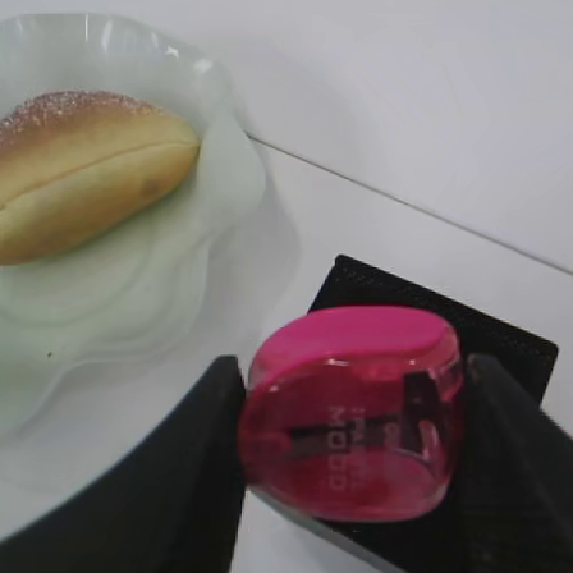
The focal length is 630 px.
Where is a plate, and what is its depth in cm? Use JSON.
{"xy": [206, 88], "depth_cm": 32.8}
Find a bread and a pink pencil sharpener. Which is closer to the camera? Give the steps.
Bread: at (73, 170), depth ≈ 28.7 cm
Pink pencil sharpener: at (354, 418), depth ≈ 10.7 cm
Depths: 10.7 < 28.7
Closer: pink pencil sharpener
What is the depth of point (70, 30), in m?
0.34
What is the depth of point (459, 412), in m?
0.11
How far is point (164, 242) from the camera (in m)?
0.33
